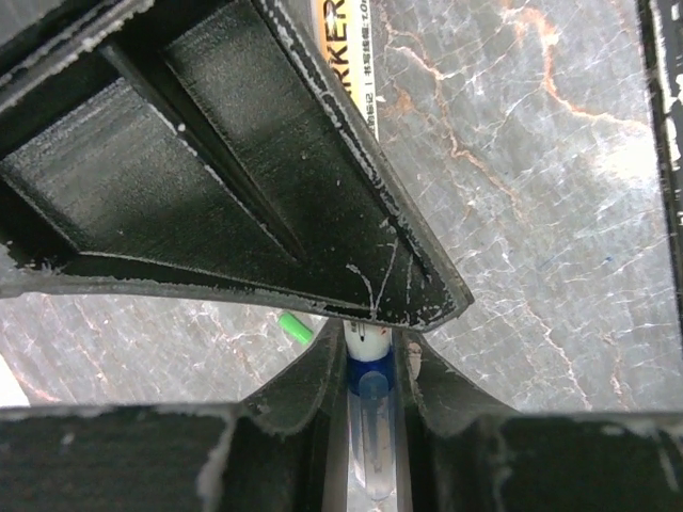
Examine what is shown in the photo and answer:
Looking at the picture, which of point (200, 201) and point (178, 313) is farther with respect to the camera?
point (178, 313)

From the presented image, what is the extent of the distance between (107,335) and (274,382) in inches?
18.46

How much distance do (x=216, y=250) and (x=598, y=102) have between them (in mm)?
250

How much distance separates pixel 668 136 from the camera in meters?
0.243

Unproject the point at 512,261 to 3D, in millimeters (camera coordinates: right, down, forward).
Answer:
(116, 4, 303)

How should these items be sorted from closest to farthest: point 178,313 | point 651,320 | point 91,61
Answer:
point 91,61
point 651,320
point 178,313

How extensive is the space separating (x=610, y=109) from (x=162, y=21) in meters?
0.259

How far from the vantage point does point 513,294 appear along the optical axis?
1.021 ft

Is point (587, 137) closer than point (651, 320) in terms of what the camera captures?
Yes

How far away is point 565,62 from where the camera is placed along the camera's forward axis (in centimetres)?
25.0

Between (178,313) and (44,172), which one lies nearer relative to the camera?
(44,172)

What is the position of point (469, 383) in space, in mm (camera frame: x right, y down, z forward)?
(24, 24, 83)

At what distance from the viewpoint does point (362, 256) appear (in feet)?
0.301

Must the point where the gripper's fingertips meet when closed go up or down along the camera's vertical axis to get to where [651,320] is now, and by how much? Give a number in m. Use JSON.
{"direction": "down", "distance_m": 0.023}

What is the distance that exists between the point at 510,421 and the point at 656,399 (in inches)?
13.68

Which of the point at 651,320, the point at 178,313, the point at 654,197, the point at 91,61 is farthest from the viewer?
the point at 178,313

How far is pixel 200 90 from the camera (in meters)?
0.078

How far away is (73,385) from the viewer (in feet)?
1.813

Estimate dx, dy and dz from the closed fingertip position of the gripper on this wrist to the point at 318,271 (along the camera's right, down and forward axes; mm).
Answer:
(-15, -16, -57)

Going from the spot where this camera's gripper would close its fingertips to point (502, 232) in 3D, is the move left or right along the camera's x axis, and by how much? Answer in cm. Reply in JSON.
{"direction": "right", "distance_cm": 9.7}

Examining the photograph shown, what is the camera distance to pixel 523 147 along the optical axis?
0.275 meters

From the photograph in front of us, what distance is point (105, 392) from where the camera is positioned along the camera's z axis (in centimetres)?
53.4

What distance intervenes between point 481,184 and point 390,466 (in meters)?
0.217

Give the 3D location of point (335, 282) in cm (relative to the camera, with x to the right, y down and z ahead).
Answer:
(-0.1, 0.5, 9.3)

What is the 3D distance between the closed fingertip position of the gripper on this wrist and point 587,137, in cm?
19.5

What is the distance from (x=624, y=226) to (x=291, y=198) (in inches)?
10.16

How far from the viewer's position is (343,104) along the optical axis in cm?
7.5
